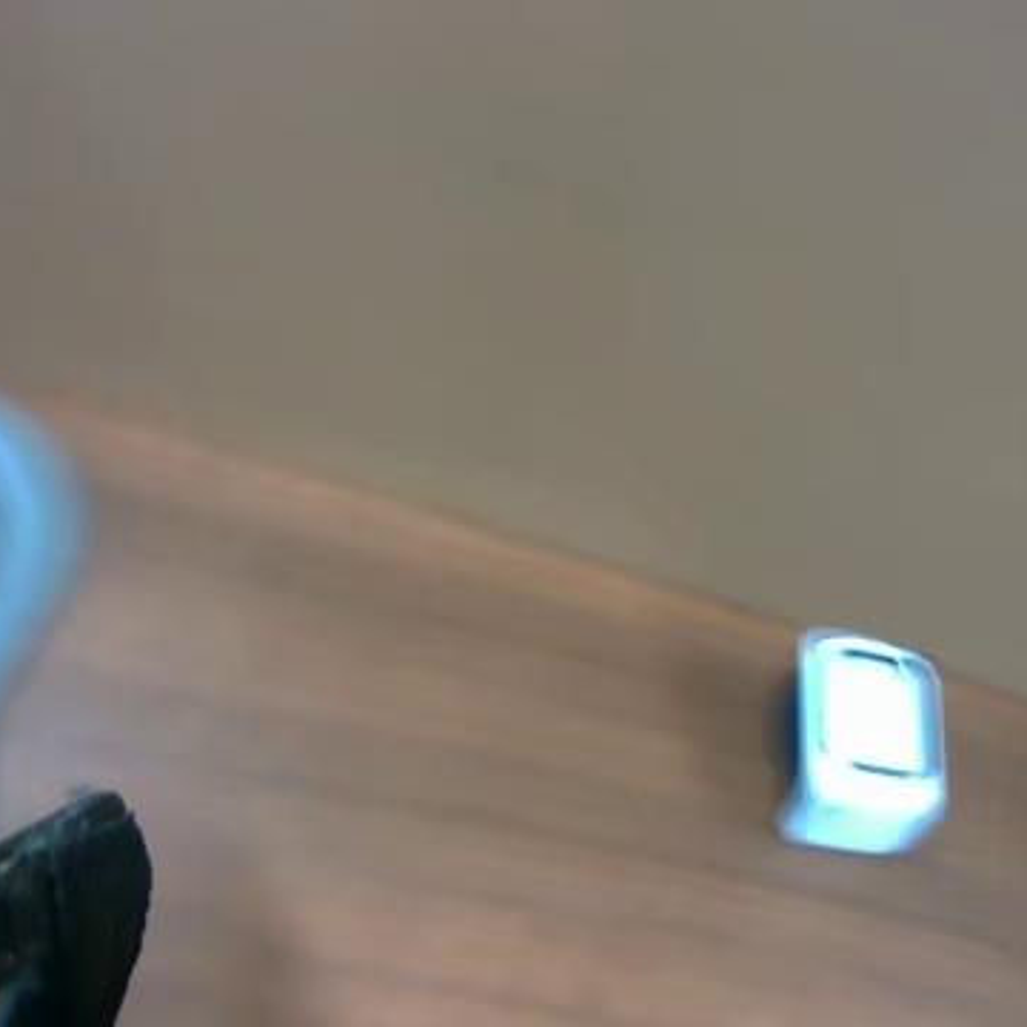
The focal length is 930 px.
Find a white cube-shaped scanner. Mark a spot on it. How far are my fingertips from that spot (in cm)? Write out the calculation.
Where the fingertips would meet: pixel (618, 842), depth ≈ 9.5 cm
White cube-shaped scanner: pixel (868, 797), depth ≈ 59.0 cm
Ahead = object depth - fingertip depth = 59.0 - 9.5 = 49.5 cm
Right of the fingertips ≈ 15.5 cm
Down from the fingertips ≈ 14.7 cm
Distance = sqrt(ahead^2 + right^2 + down^2) = sqrt(49.5^2 + 15.5^2 + 14.7^2) = 53.9 cm
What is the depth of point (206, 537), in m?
0.623
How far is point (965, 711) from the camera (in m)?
0.767
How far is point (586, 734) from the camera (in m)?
0.619
